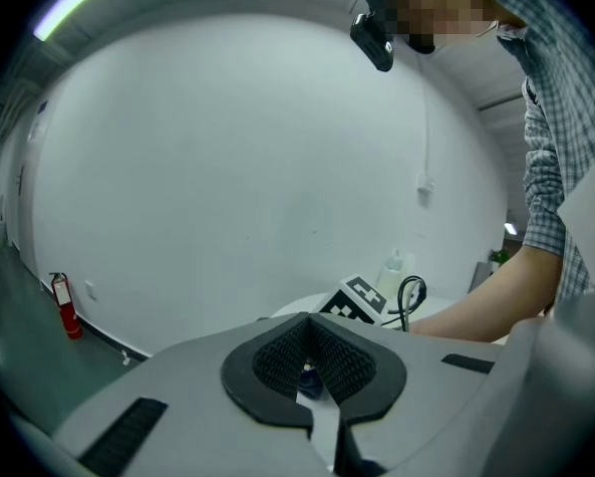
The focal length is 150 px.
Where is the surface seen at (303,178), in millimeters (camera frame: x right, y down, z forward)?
(21, -222, 533)

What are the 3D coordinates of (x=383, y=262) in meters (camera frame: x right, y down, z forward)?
(0.399, 0.112, 0.636)

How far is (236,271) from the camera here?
0.547m

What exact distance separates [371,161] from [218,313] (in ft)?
2.991

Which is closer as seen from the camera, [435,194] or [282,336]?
[282,336]

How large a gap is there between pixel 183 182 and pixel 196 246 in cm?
24.4

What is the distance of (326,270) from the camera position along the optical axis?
1.963 ft

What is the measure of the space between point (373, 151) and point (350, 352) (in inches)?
28.31

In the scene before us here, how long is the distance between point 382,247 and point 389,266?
0.093m

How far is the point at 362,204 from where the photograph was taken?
0.580m

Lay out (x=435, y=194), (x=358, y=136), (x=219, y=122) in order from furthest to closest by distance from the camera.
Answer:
1. (x=435, y=194)
2. (x=358, y=136)
3. (x=219, y=122)

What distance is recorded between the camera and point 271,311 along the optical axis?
58.6 cm

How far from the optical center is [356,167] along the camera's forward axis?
0.553 m

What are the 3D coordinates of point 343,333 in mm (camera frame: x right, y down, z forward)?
(26, 55, 76)

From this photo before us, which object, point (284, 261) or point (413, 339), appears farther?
point (284, 261)

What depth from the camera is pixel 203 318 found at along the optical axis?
1.812 feet

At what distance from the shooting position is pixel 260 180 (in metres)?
0.512

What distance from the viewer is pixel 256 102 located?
0.456 m

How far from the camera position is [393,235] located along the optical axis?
62.5cm

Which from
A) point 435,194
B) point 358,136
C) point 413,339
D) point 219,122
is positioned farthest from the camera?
point 435,194

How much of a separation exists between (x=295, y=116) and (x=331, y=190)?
321mm

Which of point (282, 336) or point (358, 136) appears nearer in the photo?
point (282, 336)

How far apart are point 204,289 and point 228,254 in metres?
0.186
